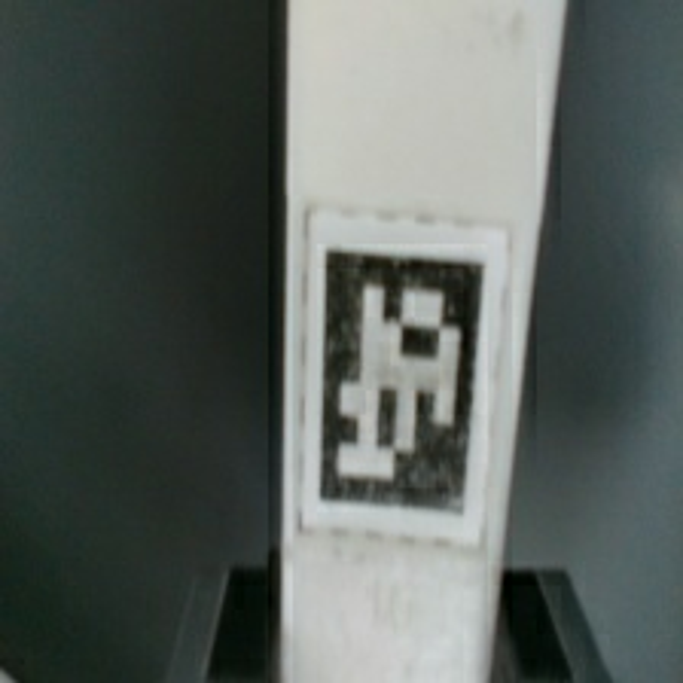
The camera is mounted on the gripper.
Checking: how far is the spot at (614, 495) from my camera right now (centimetres)? Return JSON. Answer: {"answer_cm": 10.8}
Estimate depth: the spot at (56, 288). Report lengths in centimetres. Return JSON. Answer: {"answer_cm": 10.4}
Kindly provide the distance between the spot at (614, 495) and the spot at (599, 352). Report lengths in centimetres. Return JSON. Answer: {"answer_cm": 2.0}
Estimate the camera's range to the spot at (53, 474). Report lengths in centimetres. Return JSON. Answer: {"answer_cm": 11.2}
How far back from the lens is the spot at (599, 352) (centimetres)? Return JSON. Answer: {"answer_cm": 10.3}
How far into the scene is the spot at (596, 327), counting from the camera (centimetres)? Return JSON. Answer: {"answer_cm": 10.2}
